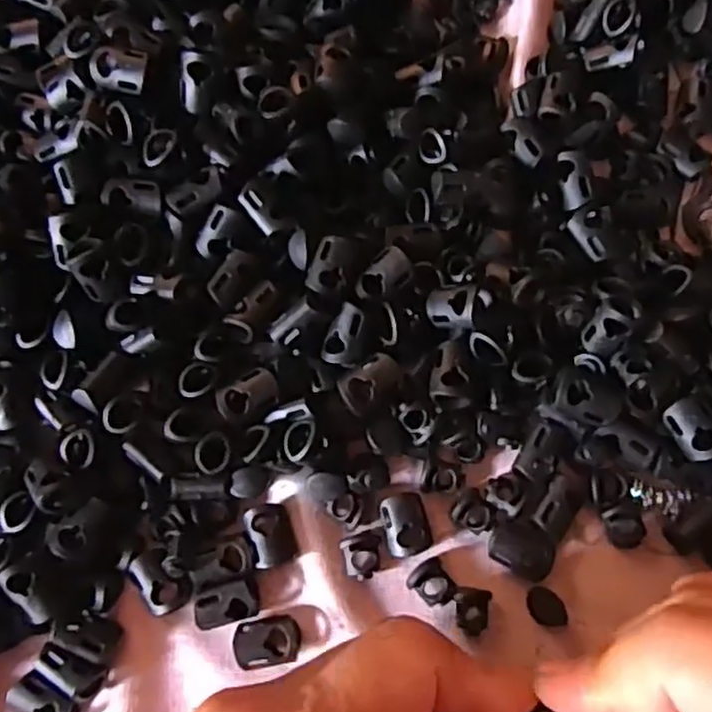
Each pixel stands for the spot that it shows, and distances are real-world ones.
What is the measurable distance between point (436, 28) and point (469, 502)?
0.175 m

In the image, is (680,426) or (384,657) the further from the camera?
(680,426)

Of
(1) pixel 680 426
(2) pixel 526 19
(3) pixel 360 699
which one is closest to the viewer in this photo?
(3) pixel 360 699

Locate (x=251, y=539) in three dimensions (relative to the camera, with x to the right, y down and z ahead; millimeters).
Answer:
(-33, 59, 225)

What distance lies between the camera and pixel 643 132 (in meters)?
0.261

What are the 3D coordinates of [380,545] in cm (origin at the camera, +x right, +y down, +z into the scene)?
(0.8, 6.2, 22.8)

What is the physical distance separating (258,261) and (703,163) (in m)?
0.160

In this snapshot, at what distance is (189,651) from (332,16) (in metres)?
0.221

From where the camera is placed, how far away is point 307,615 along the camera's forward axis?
0.740 feet

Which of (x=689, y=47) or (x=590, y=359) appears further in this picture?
(x=689, y=47)

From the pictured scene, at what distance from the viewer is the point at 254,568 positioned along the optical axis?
0.734 feet

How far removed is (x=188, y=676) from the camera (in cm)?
22.2

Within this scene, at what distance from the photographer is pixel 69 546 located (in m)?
0.217

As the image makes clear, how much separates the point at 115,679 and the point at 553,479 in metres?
0.152

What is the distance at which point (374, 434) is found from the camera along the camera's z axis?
0.738ft

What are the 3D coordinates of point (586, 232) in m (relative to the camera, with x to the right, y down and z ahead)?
(0.077, -0.041, 0.234)

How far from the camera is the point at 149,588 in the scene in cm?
22.3

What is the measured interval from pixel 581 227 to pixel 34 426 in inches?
7.51

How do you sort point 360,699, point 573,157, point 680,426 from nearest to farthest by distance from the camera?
1. point 360,699
2. point 680,426
3. point 573,157

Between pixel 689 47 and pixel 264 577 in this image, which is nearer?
pixel 264 577

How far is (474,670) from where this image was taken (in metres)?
0.169

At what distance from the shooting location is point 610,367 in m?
0.222
